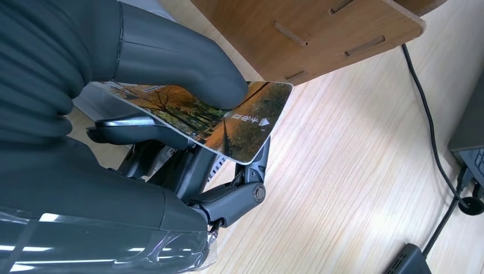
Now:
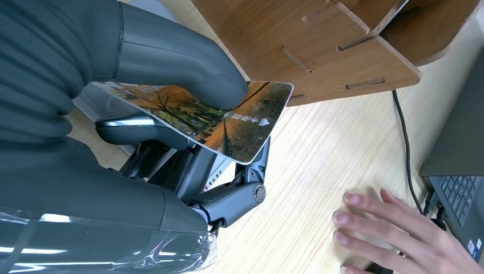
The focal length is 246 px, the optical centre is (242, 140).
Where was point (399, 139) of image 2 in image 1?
[420, 115]
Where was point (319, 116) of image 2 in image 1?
[328, 96]
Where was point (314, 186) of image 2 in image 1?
[329, 170]
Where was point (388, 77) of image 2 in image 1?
[389, 34]
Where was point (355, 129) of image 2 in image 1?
[369, 107]
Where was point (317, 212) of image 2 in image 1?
[335, 197]
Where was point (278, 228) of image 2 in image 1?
[294, 215]
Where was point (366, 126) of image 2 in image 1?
[381, 103]
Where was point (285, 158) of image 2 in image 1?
[294, 142]
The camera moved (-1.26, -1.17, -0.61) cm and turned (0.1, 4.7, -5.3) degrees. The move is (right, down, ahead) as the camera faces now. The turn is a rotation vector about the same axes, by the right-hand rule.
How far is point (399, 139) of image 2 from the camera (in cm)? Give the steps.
Same point in image 1: (420, 115)
Lens distortion: small
Corrected for the turn = (420, 115) rotated by (-0.1, -4.7, 5.3) degrees = (392, 132)
Shift in x = 392 − 399 = -7 px, too small to triangulate
Depth by eye ≈ 35.0 cm
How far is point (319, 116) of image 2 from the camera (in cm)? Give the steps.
Same point in image 1: (328, 96)
Lens distortion: small
Corrected for the turn = (328, 96) rotated by (-0.1, -4.7, 5.3) degrees = (309, 105)
Shift in y = 105 − 116 = -11 px
Pixels from centre = 105 − 140 = -35 px
Depth = (focal length × move down − pixels from centre × move ahead) / shift = (246 × (-1.17) − (-35) × (-0.61)) / (-11) = (-287.82 − 21.35) / (-11) = -309.17 / (-11) = 28.1 cm
